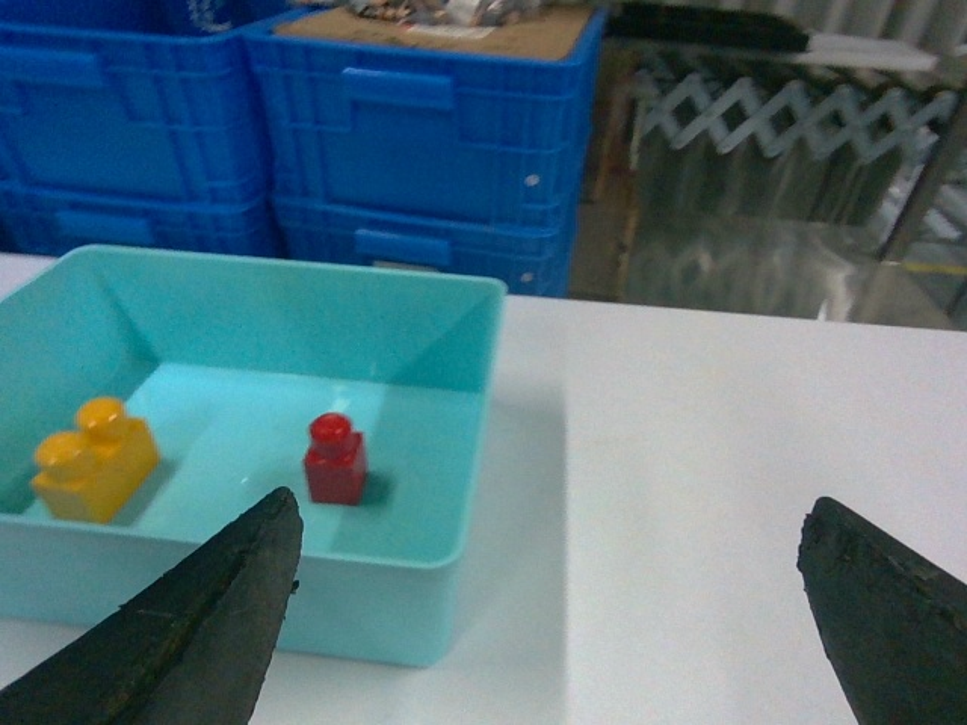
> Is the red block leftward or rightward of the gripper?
Left.
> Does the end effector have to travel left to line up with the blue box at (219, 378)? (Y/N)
Y.
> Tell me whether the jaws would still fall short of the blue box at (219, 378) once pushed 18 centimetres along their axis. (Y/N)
Y.
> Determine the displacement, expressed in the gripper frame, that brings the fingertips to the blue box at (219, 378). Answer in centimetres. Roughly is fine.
23 centimetres to the left / 17 centimetres down / 34 centimetres forward.
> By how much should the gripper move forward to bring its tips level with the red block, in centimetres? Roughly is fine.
22 centimetres.
